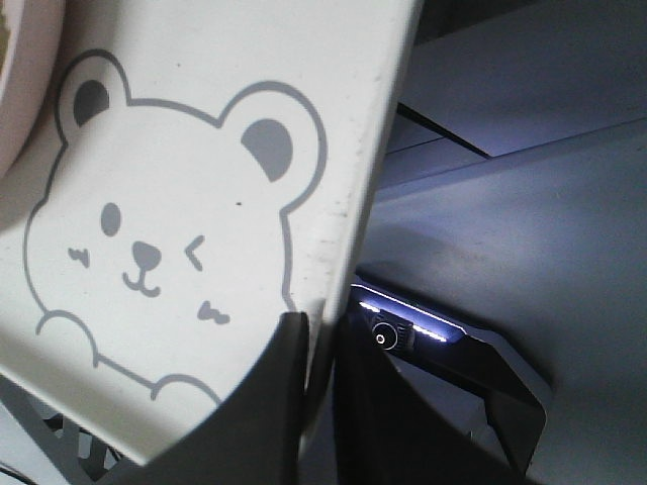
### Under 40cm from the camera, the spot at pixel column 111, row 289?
Yes.

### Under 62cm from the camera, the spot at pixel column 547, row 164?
No.

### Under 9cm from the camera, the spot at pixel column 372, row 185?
No.

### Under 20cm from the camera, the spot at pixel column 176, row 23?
Yes.

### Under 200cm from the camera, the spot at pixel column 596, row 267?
Yes.

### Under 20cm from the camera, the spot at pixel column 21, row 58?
Yes.

